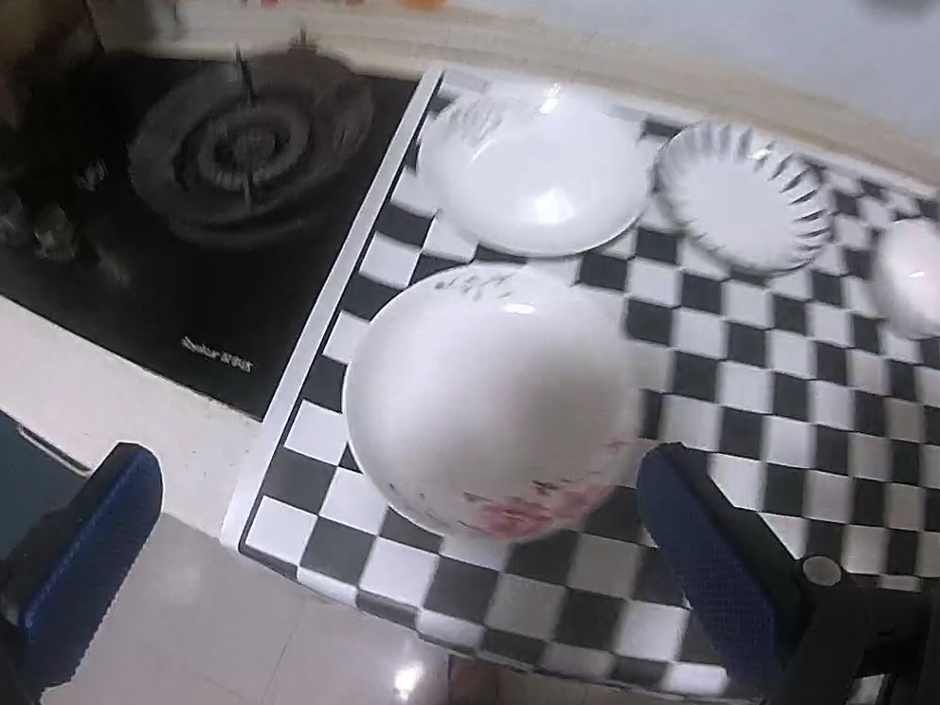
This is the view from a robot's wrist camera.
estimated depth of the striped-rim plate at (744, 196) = 535 millimeters
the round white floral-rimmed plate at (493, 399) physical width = 221 millimeters
